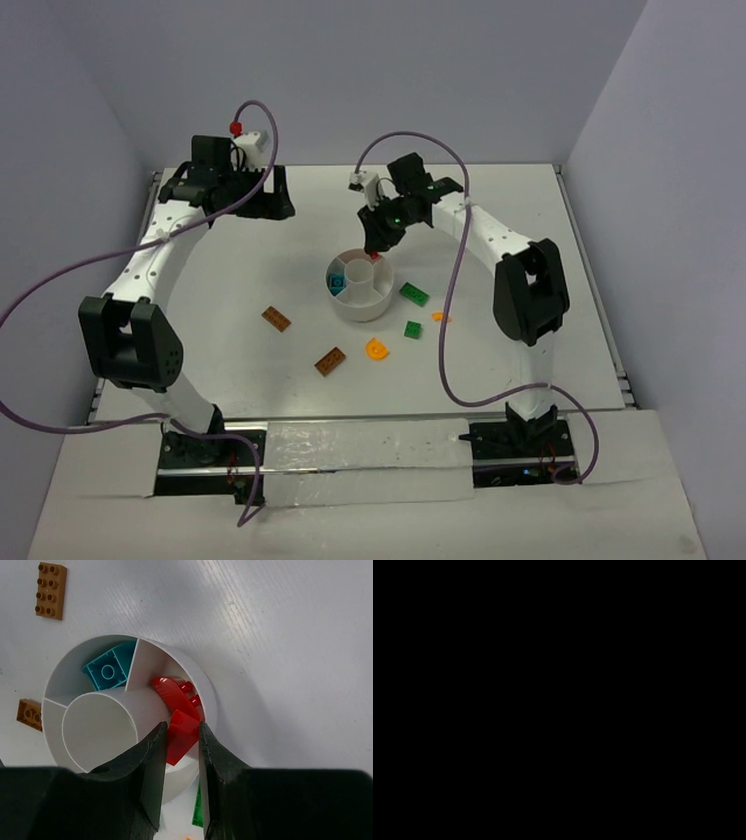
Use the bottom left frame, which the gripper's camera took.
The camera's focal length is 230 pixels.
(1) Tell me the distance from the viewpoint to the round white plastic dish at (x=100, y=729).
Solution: 0.180 m
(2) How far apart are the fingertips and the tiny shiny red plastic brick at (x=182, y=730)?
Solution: 0.012 m
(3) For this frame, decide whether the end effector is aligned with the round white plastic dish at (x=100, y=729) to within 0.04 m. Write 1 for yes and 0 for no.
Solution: 0
